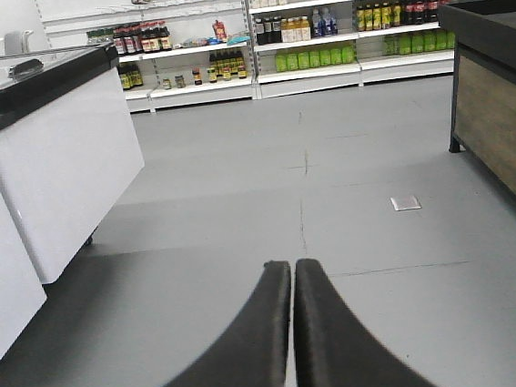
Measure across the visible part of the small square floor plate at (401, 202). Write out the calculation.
Physical span ≈ 11.3 cm
Edge pixels: (392, 204), (418, 201)
Span in the image = √((418 - 392)² + (204 - 201)²) = 26 px
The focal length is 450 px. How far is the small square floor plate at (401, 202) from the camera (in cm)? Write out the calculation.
Depth = focal length · physical span / span in the image = 450 · 11.3 / 26 = 195.6 cm
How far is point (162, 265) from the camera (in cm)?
181.8
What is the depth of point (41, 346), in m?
1.49
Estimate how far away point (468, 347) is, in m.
1.26
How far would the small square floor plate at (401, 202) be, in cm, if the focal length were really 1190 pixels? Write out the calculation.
Depth = focal length · physical span / span in the image = 1190 · 11.3 / 26 = 517.2 cm
